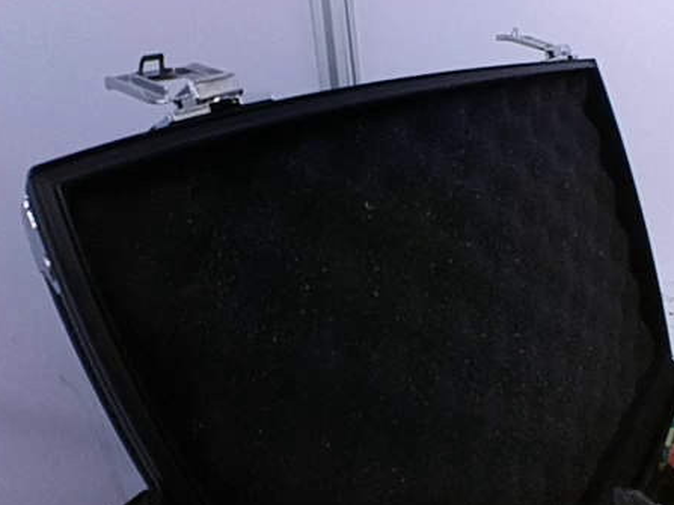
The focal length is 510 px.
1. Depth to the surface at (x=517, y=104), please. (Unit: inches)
8.2in.
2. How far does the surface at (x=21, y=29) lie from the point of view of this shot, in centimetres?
About 17.8cm.
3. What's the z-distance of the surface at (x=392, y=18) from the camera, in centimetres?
It's about 45.0cm away.
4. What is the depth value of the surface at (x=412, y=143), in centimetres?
Around 15.6cm.
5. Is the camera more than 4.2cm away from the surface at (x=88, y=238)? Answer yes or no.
yes
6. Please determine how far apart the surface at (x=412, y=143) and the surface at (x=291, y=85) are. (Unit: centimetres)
About 28.6cm, straight-line.
